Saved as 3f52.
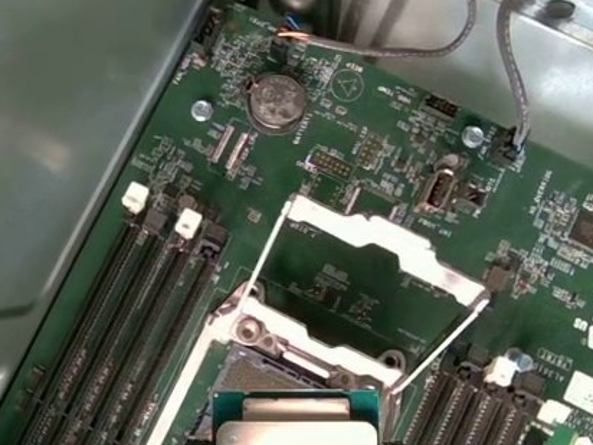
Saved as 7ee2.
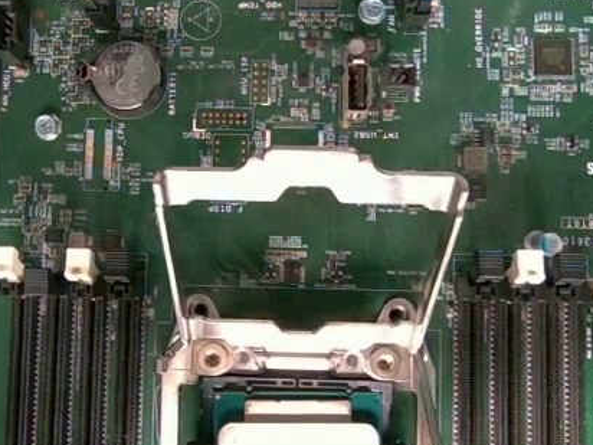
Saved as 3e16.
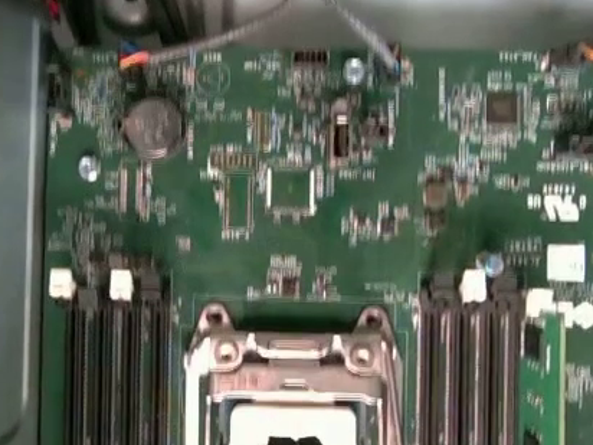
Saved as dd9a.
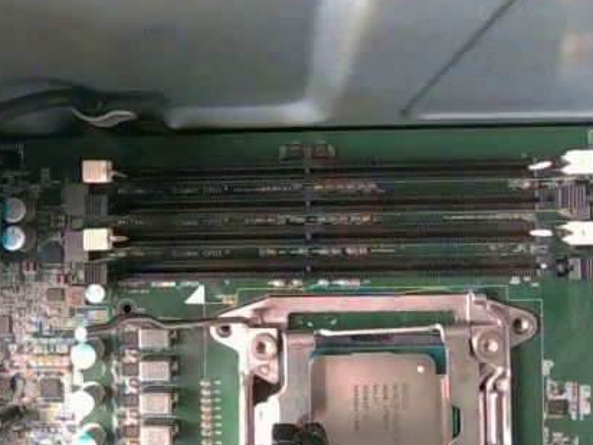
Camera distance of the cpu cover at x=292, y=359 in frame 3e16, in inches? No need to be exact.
8
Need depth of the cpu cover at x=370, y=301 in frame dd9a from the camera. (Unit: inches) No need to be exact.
7
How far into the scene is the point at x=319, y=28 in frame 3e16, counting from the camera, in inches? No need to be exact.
9
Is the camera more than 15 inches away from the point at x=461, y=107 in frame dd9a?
No.
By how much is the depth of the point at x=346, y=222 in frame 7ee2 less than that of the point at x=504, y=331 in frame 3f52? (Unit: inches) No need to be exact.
2
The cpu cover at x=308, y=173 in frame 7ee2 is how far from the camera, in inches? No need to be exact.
4
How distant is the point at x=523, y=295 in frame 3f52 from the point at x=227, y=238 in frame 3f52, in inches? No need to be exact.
4
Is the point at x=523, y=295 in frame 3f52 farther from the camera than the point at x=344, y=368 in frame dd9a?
Yes.
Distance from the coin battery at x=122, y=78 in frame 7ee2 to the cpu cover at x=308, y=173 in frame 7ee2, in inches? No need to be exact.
3
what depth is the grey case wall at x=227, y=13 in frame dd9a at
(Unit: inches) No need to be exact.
4
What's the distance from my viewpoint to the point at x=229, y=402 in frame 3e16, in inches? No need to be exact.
8
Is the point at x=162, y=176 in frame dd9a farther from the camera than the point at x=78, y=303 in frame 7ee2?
Yes.
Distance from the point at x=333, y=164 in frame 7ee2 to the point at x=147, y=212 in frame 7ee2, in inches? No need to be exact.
3
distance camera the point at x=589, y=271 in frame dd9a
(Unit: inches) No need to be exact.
7
